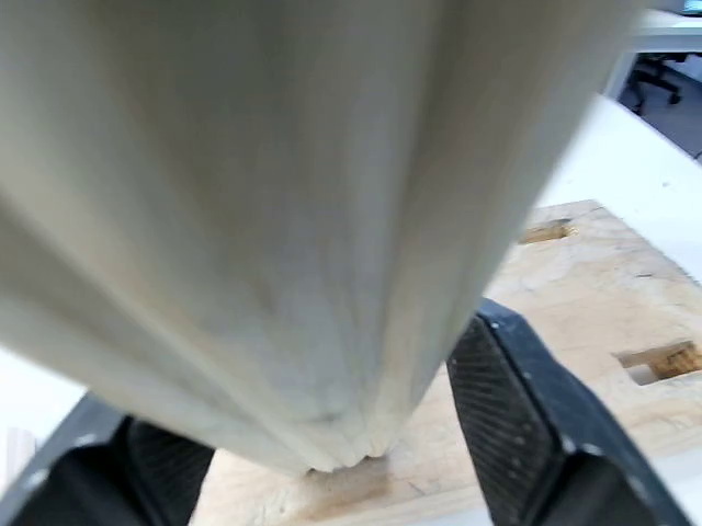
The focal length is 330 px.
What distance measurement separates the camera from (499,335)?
0.07 metres
